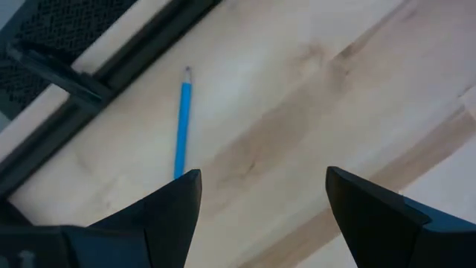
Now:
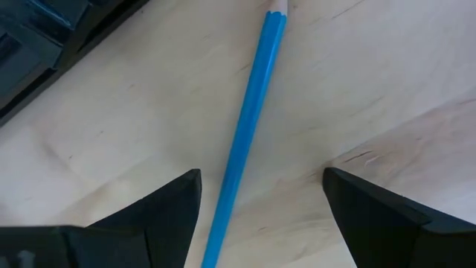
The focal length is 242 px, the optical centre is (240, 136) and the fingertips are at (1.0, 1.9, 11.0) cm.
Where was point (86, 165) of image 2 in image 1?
[103, 169]
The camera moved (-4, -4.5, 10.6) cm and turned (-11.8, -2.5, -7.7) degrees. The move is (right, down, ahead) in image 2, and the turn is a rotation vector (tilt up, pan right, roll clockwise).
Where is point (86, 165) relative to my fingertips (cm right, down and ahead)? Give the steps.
Same point in image 1: (103, 169)
Lens distortion: small
Corrected for the turn = (103, 169) rotated by (11.8, 2.5, 7.7) degrees = (117, 101)
Parallax in y = 101 - 165 = -64 px
Pixels from centre = 101 - 136 = -35 px
Depth = (focal length * move down - pixels from centre * move ahead) / parallax = (242 * (-4.5) - (-35) * 10.6) / (-64) = (-1089 - (-371)) / (-64) = -718 / (-64) = 11.2 cm
Right of the camera = (x - centre x) * depth / focal length = (86 - 240) * 11.2 / 242 = -7.1 cm
Down from the camera = (y - centre y) * depth / focal length = (165 - 136) * 11.2 / 242 = 1.3 cm
From the fingertips = (right, down, depth) - fingertips = (-7.1, 1.3, 11.2) - (1.0, 1.9, 11.0) = (-8.1, -0.6, 0.2) cm
Between the fingers? no
